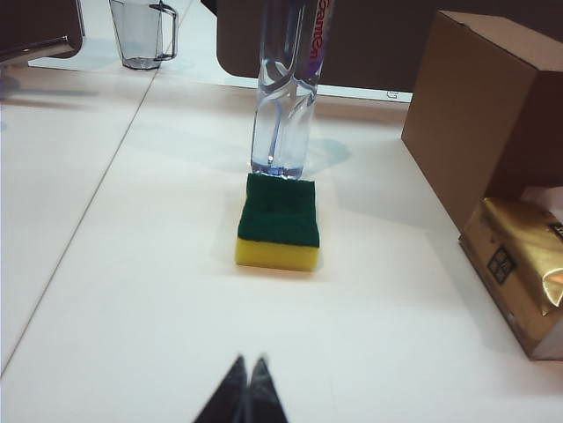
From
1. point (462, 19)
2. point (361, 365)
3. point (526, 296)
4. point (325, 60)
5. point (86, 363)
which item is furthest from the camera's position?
point (325, 60)

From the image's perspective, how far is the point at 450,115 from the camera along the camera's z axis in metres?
0.452

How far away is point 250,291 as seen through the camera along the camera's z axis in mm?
319

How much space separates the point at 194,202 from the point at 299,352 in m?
0.197

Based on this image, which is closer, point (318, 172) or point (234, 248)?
point (234, 248)

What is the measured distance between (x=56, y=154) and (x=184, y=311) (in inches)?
10.70

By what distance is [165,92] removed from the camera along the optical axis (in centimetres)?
62.6

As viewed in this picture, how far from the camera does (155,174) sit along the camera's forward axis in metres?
0.437

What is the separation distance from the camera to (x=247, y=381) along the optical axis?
0.843 ft

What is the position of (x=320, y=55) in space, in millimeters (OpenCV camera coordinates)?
(30, -149, 380)

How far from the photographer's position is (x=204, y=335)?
0.281 m

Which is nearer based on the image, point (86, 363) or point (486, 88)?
point (86, 363)

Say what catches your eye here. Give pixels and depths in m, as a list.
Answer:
- bottle [285, 98]: 0.397 m
- sponge [279, 222]: 0.354 m

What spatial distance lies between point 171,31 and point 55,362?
0.666 meters

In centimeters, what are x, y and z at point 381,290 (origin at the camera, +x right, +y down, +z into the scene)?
(7.8, 6.6, 33.9)

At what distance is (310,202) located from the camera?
387mm

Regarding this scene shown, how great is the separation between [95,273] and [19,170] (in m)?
0.183

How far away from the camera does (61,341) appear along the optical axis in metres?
0.263
